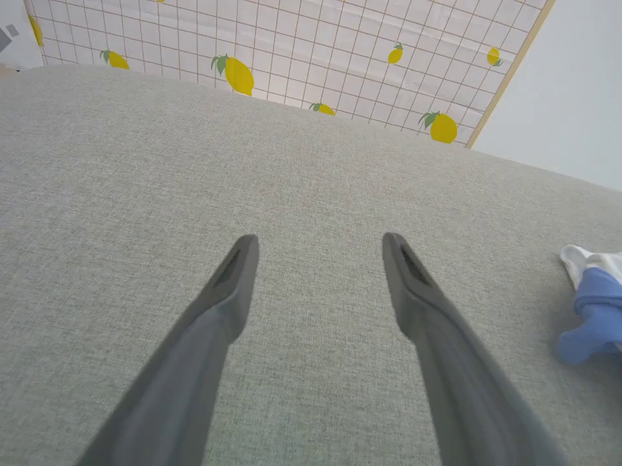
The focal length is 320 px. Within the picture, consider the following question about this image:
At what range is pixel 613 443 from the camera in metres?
0.162

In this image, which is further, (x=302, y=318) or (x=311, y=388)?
(x=302, y=318)

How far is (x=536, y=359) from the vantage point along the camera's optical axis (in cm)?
18.6

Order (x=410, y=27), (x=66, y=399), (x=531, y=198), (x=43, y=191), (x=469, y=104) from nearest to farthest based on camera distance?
(x=66, y=399) < (x=43, y=191) < (x=531, y=198) < (x=410, y=27) < (x=469, y=104)

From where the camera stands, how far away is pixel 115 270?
0.567 feet

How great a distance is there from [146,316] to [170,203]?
0.084m

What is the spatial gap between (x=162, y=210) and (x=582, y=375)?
0.921 feet

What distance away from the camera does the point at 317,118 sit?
0.380m

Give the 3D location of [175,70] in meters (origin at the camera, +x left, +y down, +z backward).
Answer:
(0.368, -0.446, -0.838)

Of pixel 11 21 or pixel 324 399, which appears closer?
pixel 324 399

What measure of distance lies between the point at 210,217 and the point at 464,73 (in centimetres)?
82.9

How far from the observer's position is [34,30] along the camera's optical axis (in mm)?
796

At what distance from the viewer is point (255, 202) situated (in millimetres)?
229

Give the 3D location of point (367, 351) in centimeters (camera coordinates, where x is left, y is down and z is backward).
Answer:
(-3.0, 6.3, -17.0)

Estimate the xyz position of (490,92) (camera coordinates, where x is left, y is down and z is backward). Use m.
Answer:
(-0.471, -0.369, -0.805)

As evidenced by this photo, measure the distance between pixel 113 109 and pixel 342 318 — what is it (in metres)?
0.286

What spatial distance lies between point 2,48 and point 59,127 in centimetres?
99.1

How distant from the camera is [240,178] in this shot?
0.247m

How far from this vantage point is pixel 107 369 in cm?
14.1

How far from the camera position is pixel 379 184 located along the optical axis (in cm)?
27.9

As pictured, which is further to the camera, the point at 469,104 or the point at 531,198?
the point at 469,104

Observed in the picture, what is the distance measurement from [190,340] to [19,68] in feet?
4.131

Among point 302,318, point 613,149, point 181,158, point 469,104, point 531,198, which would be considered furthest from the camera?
point 613,149
